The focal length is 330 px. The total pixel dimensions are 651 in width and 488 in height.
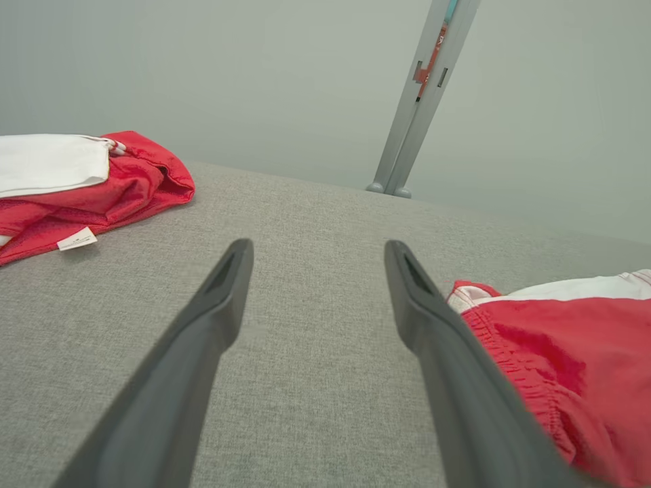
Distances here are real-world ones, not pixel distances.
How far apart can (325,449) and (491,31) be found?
27.31 inches

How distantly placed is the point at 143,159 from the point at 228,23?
0.414 meters

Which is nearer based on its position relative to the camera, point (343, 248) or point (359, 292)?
point (359, 292)

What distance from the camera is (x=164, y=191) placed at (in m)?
0.331

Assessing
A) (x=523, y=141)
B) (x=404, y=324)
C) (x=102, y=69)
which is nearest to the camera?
(x=404, y=324)

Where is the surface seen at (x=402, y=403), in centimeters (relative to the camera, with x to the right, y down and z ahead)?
(5.0, 10.3, 21.8)

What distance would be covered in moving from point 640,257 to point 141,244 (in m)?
0.630

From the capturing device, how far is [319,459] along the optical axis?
0.185m

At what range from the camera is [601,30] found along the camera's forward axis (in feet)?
1.893

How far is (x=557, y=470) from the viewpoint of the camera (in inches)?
2.02

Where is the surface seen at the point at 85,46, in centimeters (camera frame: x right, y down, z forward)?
(-45.1, -37.2, 57.1)

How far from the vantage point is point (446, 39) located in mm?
586

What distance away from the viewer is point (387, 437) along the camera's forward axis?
0.201 m

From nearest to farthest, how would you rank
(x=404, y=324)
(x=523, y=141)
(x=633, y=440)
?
(x=404, y=324) → (x=633, y=440) → (x=523, y=141)

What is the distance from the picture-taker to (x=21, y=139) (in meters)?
0.259

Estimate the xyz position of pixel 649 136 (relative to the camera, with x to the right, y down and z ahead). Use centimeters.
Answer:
(69.0, -22.8, 69.9)

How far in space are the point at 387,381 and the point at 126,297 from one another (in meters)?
0.194

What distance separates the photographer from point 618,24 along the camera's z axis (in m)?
0.570

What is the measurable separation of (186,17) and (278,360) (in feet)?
2.026

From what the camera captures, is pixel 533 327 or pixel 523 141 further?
pixel 523 141

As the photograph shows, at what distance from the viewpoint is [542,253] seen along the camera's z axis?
40.8cm

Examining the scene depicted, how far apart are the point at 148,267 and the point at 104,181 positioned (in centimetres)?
8.2

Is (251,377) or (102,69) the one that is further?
(102,69)
